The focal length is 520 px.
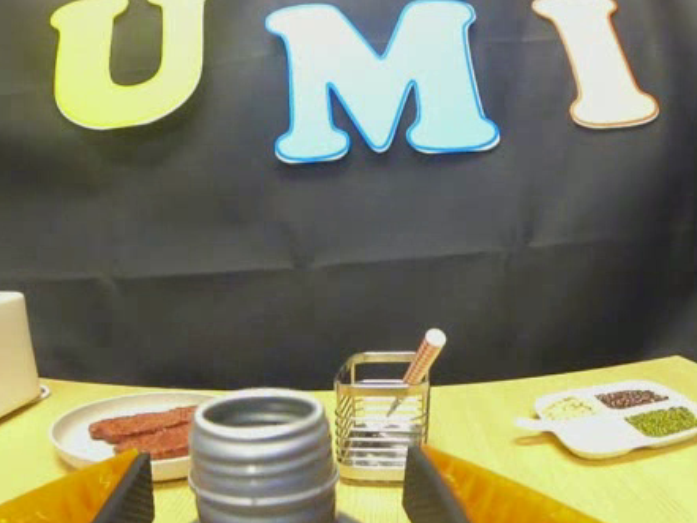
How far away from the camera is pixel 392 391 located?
37.7 cm

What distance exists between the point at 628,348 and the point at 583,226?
0.222 meters

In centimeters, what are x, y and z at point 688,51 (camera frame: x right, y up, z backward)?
(61.5, 40.9, -68.9)

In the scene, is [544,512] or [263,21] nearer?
[544,512]

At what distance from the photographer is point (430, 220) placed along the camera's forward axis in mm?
714

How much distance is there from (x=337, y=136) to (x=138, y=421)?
0.505 m

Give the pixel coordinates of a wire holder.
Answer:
[380, 411]

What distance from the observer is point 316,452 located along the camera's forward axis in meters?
0.096

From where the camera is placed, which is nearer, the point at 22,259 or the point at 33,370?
the point at 33,370

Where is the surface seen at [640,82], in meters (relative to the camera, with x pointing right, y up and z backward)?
(0.484, 0.321, -0.695)

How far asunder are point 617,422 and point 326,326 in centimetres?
42.4

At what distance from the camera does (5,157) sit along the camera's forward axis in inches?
28.88

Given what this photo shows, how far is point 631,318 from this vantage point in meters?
0.695

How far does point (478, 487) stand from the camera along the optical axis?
0.123 meters

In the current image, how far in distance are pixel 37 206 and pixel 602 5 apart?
1.025 metres

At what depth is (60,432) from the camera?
1.309ft

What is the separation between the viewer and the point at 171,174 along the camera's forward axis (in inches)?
28.60

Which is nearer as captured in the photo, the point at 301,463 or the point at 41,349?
the point at 301,463
